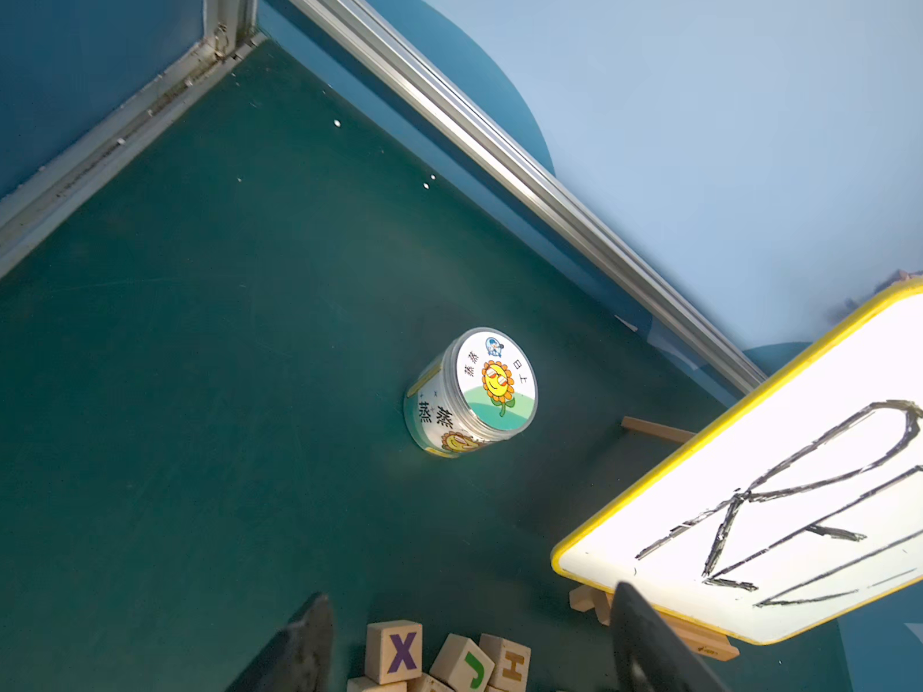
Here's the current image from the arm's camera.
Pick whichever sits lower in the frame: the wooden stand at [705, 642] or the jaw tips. the wooden stand at [705, 642]
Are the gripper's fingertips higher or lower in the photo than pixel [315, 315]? lower
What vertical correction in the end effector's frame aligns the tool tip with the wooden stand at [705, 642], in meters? down by 0.296 m
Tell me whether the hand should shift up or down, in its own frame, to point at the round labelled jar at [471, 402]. down
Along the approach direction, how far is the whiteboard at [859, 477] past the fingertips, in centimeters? 14.7 cm
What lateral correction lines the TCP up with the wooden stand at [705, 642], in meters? right by 0.230 m
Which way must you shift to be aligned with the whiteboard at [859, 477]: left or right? right
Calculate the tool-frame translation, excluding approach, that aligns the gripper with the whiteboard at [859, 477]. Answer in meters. right by 0.270 m / down by 0.090 m
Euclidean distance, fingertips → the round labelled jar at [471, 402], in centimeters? 18.1 cm
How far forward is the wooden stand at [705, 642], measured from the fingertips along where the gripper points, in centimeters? 16.3 cm
